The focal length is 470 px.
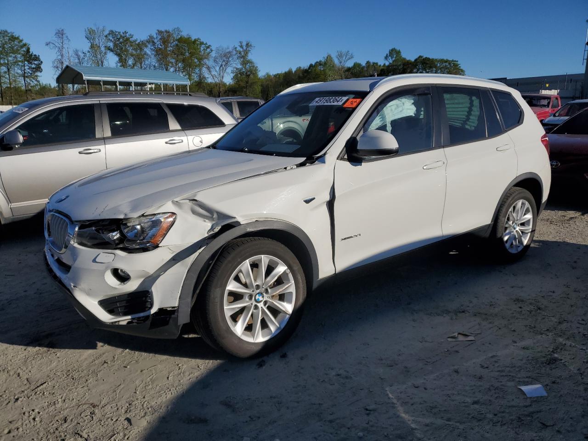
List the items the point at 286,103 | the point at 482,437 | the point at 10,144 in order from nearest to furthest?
the point at 482,437
the point at 286,103
the point at 10,144

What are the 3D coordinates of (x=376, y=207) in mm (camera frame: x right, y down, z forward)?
(610, -96, 3480)

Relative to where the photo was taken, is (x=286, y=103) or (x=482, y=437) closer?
(x=482, y=437)

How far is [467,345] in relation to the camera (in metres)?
3.33

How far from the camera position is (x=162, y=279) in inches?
107

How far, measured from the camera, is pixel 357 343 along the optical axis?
337cm

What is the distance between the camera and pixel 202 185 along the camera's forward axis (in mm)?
2939

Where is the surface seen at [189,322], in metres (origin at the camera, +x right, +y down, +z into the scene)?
(-0.68, 0.67, 3.08)

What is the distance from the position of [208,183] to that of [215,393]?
1.27 m

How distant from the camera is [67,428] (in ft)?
8.25

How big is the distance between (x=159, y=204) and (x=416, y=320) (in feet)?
7.16

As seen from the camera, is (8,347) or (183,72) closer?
(8,347)

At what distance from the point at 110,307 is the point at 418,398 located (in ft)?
6.08

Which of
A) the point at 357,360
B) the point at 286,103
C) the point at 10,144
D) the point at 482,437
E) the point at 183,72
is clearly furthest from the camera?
the point at 183,72

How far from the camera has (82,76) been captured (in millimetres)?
25516

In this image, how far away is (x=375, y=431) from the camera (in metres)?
2.45

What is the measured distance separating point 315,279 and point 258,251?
0.54 meters

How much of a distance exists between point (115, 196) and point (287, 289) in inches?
48.9

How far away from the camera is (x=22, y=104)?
634 cm

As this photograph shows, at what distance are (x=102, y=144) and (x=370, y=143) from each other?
423 centimetres

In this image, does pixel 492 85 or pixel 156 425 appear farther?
pixel 492 85

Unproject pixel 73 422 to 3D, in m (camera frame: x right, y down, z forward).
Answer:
(-1.20, 1.09, 2.57)

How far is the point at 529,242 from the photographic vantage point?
5000 mm
